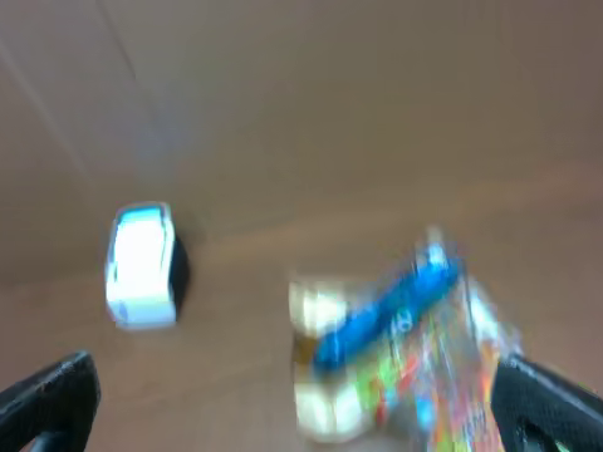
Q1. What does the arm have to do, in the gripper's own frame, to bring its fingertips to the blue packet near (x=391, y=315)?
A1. Right 9.5cm, down 17.8cm, forward 25.8cm.

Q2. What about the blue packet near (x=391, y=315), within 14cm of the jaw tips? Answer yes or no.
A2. No.

